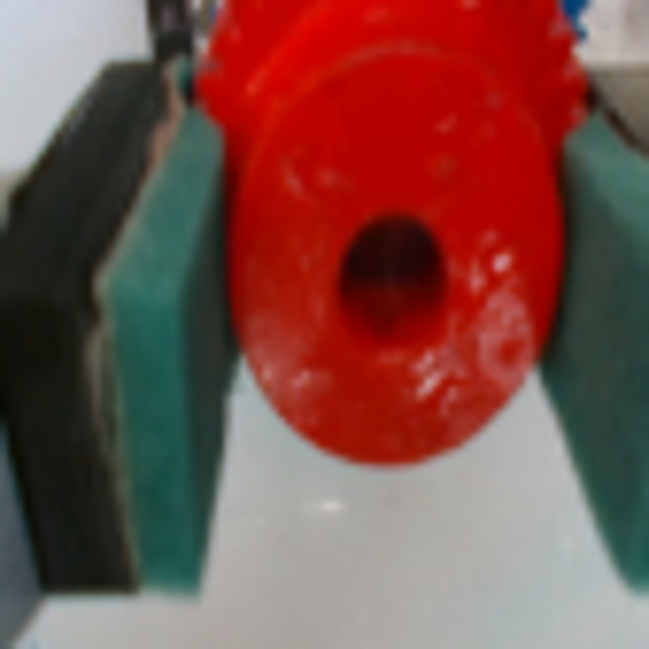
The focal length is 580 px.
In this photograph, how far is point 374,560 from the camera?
39.6 cm

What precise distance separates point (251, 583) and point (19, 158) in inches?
13.20

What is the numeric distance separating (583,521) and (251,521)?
24.0cm

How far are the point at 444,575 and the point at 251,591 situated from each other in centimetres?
14.4

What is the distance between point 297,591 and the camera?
40.5cm

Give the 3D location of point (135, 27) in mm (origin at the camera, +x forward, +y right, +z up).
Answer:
(312, -115, 180)

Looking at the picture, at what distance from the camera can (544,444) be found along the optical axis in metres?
0.369

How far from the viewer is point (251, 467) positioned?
0.375 metres

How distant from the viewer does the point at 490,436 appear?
36.7 cm

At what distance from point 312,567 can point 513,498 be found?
0.497 ft

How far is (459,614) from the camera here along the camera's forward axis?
0.408 m

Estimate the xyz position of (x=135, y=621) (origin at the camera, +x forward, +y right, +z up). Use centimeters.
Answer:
(41.3, -15.2, -23.4)

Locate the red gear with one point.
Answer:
[390,243]

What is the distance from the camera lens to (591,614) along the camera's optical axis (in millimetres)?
409

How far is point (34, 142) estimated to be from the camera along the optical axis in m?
0.328
